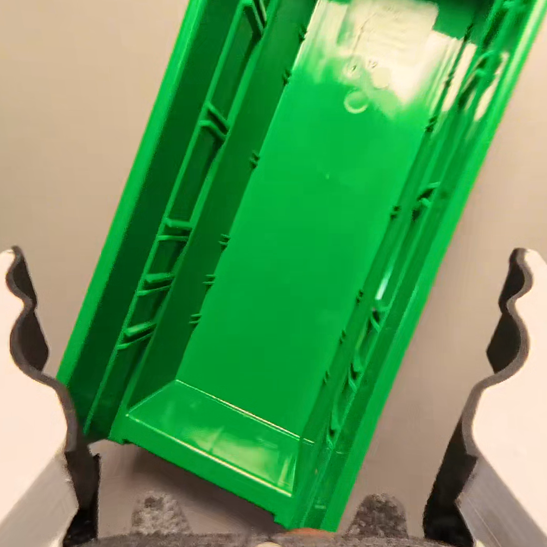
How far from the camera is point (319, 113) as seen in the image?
227 mm

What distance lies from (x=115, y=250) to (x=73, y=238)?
128mm

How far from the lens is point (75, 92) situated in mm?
255

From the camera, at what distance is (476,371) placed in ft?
0.730

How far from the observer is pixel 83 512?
25.3 centimetres

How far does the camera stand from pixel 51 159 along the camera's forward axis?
0.851 feet

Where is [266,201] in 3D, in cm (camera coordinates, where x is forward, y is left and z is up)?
(23.4, 0.4, 3.9)

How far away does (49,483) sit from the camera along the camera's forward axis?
0.064 metres

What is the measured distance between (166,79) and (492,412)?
0.133 metres

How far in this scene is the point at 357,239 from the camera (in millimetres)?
226

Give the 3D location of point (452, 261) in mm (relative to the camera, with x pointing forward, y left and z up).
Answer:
(223, -90, 6)

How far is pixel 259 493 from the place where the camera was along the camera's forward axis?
0.193 m

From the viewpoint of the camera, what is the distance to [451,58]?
215 millimetres

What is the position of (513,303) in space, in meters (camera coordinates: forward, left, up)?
(0.101, -0.055, -0.007)
